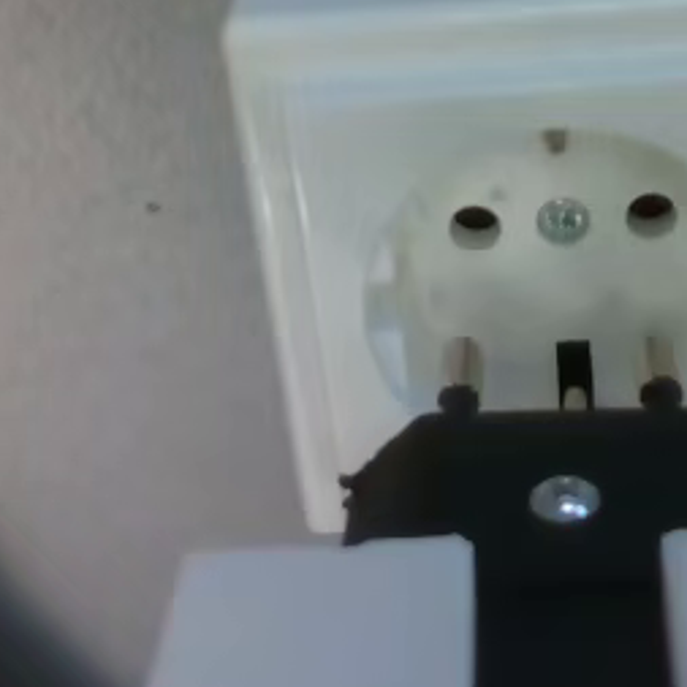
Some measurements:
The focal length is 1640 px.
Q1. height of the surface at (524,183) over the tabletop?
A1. approximately 1.4 inches

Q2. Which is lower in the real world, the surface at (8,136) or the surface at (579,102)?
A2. the surface at (8,136)

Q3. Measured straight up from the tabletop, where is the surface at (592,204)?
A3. approximately 1.4 inches

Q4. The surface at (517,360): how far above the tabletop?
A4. approximately 1.4 inches

